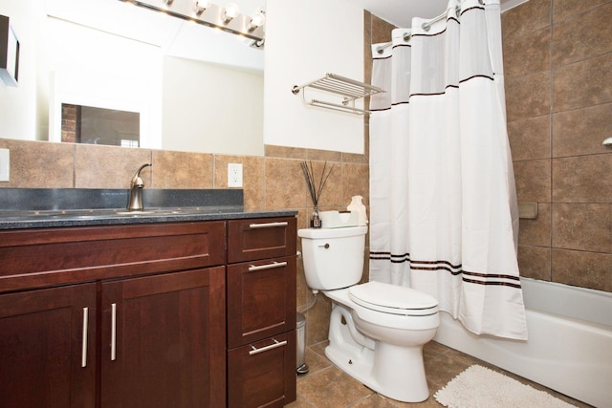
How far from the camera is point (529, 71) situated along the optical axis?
2066 mm

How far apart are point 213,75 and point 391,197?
1.32 m

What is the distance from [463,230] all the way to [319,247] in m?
0.77

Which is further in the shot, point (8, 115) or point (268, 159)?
point (268, 159)

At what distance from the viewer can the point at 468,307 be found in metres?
1.64

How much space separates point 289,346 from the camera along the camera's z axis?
1301mm

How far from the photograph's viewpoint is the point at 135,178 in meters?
1.31

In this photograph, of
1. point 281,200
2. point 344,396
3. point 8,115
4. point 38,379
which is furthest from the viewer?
point 281,200

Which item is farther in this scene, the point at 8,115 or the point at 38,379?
the point at 8,115

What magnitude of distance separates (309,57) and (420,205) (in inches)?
44.7

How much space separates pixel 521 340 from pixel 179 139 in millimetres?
1990

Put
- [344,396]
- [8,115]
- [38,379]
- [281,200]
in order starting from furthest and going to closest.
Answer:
[281,200], [344,396], [8,115], [38,379]

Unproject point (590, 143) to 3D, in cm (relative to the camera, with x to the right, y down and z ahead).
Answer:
(166, -35, 181)

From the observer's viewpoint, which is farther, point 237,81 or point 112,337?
point 237,81

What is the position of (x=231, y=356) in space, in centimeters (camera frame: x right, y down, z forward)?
(-27, 56, 114)

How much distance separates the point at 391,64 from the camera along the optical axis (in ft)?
6.83

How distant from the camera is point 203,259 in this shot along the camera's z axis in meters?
1.09

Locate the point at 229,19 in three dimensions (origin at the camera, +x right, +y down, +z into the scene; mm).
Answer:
(-408, -978, 1639)

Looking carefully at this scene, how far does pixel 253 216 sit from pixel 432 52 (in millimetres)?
1522

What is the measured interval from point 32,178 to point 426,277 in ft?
6.42

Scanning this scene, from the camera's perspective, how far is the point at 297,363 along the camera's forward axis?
168cm

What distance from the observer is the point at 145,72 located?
4.78 feet

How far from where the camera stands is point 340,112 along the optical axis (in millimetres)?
2072
